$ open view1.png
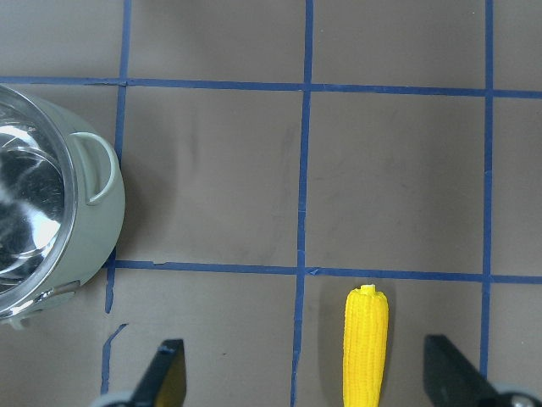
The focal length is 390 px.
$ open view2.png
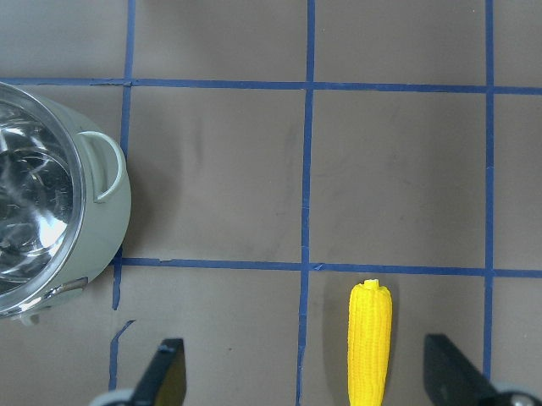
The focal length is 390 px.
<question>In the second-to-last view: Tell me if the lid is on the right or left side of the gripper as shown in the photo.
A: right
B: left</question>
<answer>B</answer>
